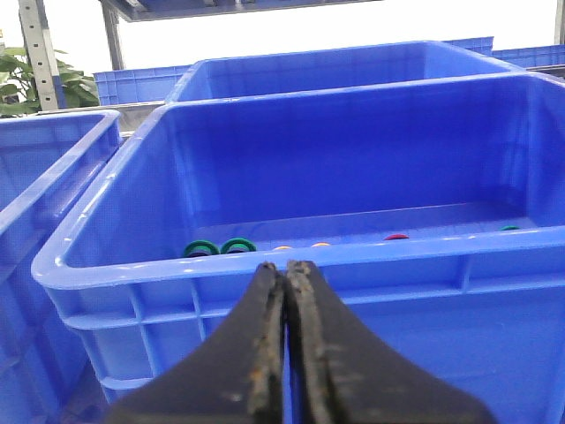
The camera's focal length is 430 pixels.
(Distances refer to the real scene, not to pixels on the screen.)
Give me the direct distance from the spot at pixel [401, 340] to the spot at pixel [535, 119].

14.2 in

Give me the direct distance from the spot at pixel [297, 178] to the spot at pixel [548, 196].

10.7 in

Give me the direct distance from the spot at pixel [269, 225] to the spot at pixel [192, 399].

18.9 in

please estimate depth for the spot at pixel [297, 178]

20.6 in

